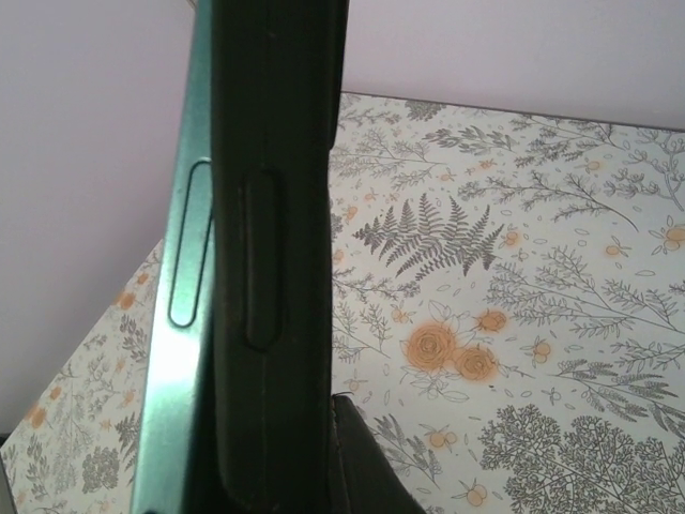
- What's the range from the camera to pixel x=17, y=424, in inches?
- 27.3 inches.
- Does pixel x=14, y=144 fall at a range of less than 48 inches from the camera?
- Yes.
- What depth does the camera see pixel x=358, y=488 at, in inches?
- 2.3 inches.
